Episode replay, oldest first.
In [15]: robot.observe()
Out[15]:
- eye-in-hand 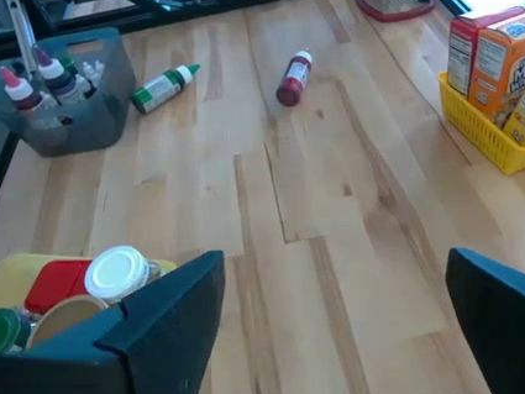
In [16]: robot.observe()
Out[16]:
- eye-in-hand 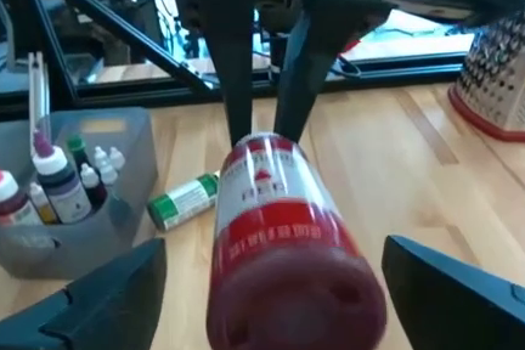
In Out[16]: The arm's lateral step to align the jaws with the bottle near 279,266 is 0.5 cm to the left.
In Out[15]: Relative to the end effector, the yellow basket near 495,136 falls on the right.
